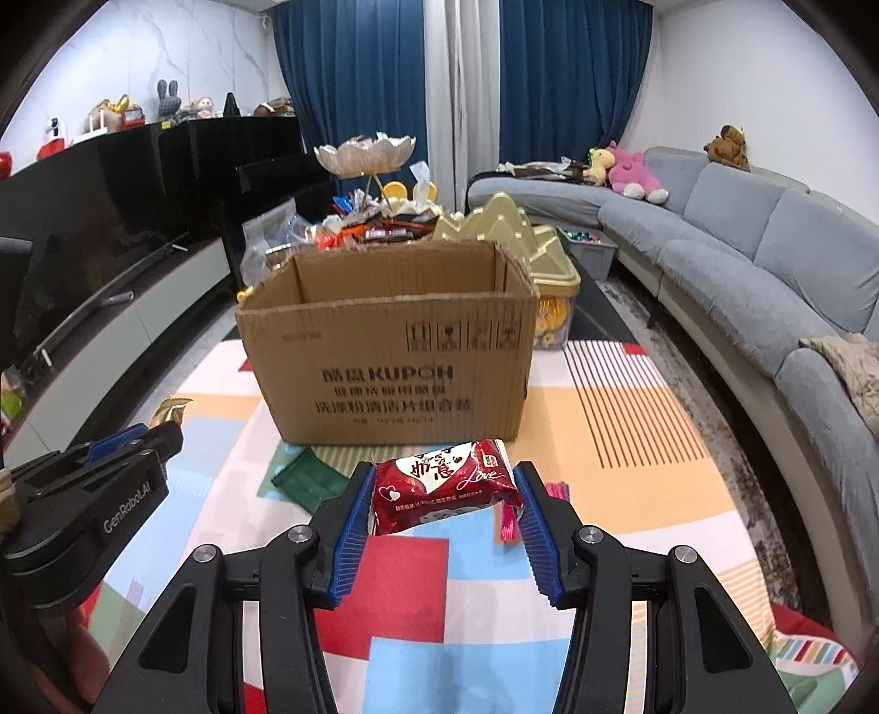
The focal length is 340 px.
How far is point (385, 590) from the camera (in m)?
0.211
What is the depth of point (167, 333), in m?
1.085
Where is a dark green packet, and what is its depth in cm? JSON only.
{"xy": [306, 479], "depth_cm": 27.6}
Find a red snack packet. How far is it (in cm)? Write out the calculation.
Position in the image: (468, 477)
Opposite edges: (434, 451), (447, 517)
Size in pixels = sqrt((447 - 434)^2 + (517 - 451)^2) = 67 px
Real size ≈ 2.2 cm
Depth = focal length * real size / size in pixels = 340 * 2.2 / 67 = 11.2 cm
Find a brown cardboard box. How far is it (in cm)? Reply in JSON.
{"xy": [389, 343], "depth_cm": 24.2}
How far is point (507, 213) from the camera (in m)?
0.368
